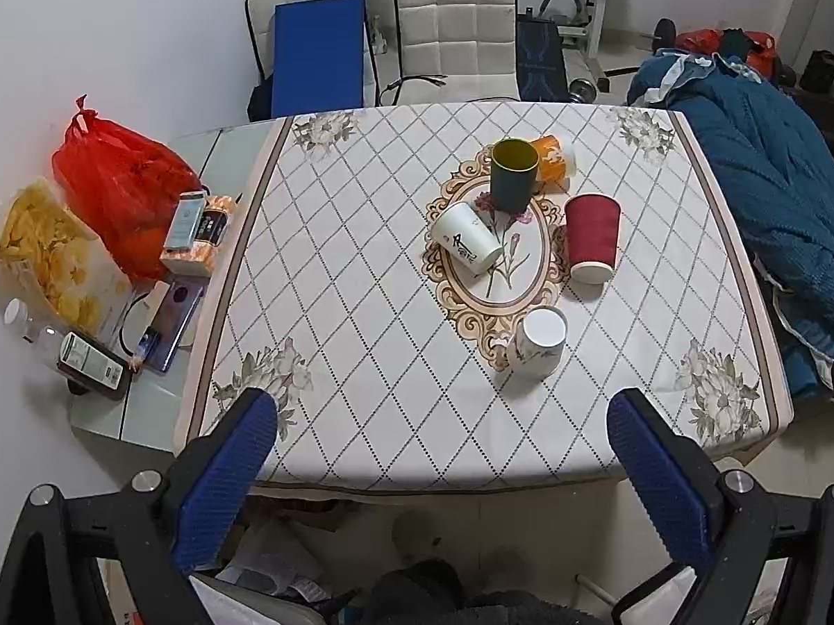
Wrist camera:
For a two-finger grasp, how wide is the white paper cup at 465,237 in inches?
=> 2.5 inches
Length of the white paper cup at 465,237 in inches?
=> 3.8 inches
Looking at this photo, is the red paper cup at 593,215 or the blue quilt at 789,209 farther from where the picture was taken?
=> the blue quilt
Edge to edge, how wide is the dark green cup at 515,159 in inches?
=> 2.6 inches
